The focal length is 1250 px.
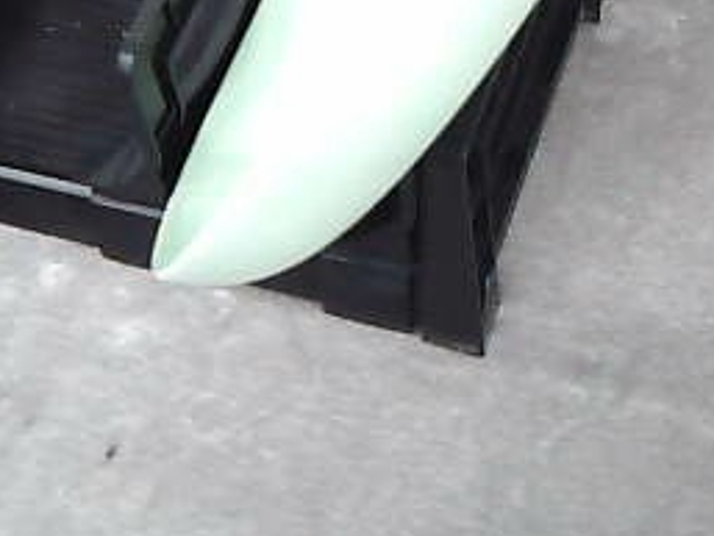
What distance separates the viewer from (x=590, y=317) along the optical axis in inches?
12.02

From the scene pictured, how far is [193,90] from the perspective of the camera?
12.08 inches

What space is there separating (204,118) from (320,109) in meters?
0.137

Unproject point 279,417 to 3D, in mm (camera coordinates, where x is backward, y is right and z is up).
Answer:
(-302, -19, -36)

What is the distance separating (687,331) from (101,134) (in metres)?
0.165

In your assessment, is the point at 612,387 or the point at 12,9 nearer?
the point at 612,387

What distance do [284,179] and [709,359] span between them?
14.1 cm

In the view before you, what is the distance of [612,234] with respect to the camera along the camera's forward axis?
0.317 meters

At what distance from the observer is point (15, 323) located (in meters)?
0.326

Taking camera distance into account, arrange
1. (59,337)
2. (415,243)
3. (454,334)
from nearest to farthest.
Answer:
1. (415,243)
2. (454,334)
3. (59,337)

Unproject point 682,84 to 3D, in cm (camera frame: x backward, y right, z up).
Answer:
(-33.7, 8.5, 4.8)

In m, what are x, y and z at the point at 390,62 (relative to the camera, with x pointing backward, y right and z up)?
(-0.182, 0.005, 0.029)

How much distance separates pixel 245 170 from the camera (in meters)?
0.197

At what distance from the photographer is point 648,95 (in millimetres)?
337

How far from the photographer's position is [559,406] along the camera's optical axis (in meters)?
0.294

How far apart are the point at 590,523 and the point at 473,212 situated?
0.076m

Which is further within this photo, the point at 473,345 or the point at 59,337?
the point at 59,337

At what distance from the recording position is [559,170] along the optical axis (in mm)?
329

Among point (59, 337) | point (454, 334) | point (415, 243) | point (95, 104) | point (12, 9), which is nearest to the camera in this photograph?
point (415, 243)

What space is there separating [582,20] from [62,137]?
0.483 feet

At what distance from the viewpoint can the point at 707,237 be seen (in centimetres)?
31.3

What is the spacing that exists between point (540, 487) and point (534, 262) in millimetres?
60
